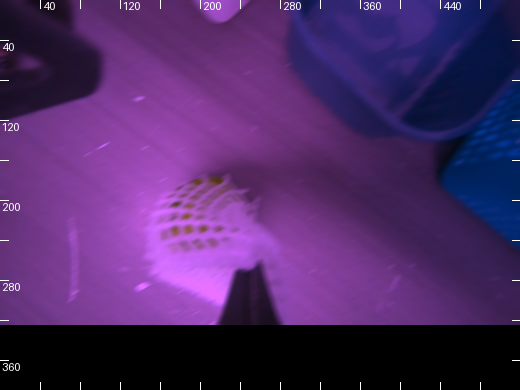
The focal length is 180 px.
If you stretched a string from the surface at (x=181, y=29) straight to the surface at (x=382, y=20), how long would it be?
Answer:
I get 8 in.
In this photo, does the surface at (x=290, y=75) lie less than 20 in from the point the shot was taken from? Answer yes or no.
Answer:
Yes.
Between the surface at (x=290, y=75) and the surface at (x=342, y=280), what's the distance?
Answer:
The distance is about 8 in.
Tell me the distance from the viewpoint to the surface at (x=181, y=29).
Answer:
That's 7 in.
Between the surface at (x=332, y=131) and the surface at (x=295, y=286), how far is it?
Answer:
It comes to 6 in.
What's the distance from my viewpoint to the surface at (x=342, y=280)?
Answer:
Somewhere near 7 in.
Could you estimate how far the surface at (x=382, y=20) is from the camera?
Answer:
Roughly 7 in.
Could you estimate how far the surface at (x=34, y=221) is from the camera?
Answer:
Maybe 7 in.
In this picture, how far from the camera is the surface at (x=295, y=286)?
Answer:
Roughly 7 in.
